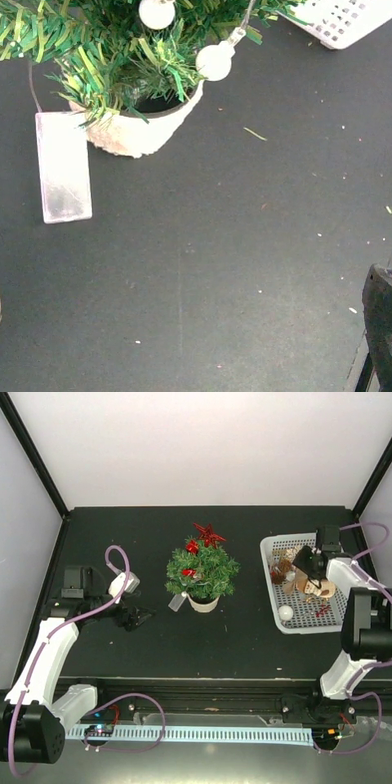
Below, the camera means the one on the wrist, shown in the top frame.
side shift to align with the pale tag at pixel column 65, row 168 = Left by 8.5 centimeters
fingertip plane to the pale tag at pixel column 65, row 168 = 17.5 centimeters
